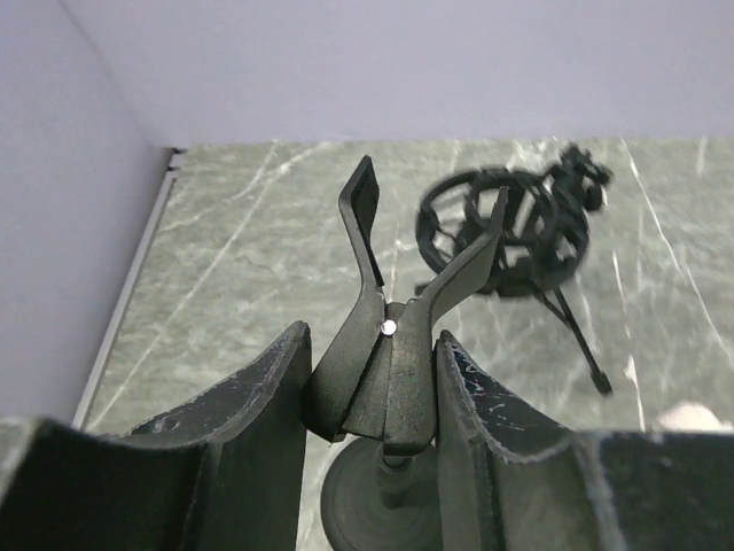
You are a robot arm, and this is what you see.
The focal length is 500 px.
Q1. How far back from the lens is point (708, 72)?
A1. 48.3 centimetres

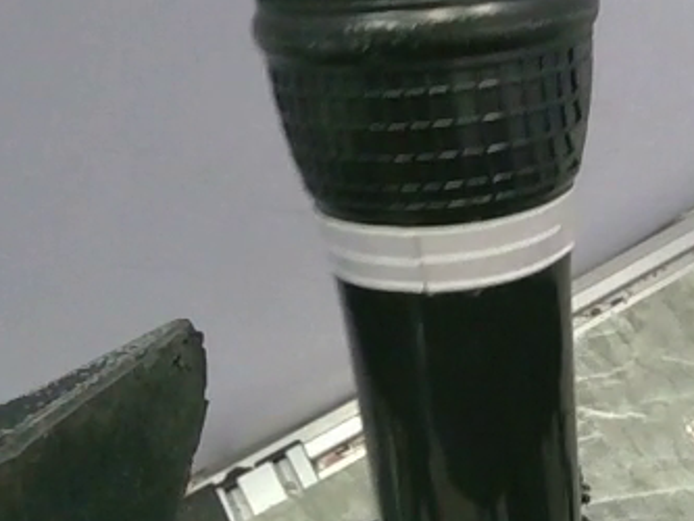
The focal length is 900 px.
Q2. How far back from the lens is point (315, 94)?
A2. 11.1 centimetres

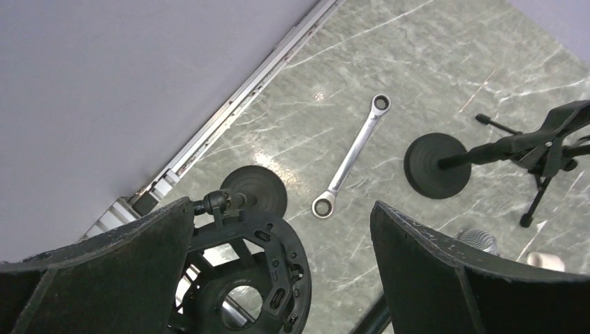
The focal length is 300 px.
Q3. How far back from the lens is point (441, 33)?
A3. 52.8 centimetres

